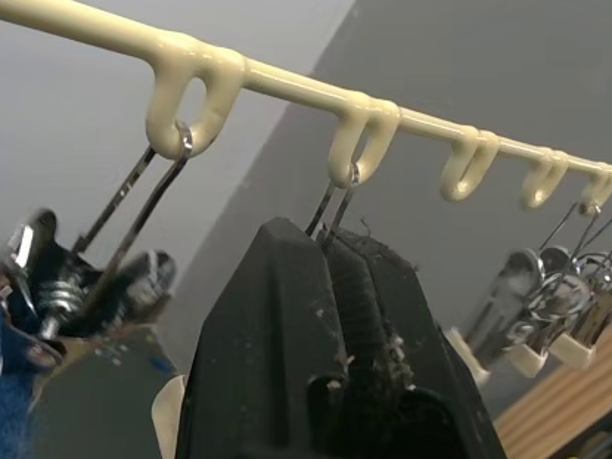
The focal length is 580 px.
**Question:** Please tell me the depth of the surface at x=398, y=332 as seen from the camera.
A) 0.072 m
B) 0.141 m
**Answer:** A

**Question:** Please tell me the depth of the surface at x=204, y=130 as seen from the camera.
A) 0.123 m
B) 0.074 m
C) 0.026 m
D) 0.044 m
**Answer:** A

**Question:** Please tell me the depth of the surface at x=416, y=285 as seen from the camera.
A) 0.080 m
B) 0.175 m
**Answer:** A

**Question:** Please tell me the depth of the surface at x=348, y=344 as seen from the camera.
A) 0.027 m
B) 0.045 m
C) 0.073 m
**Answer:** C

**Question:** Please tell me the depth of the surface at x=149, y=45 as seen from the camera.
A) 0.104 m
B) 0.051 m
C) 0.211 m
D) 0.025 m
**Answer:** A

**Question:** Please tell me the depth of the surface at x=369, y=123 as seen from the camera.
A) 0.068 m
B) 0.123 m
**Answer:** B

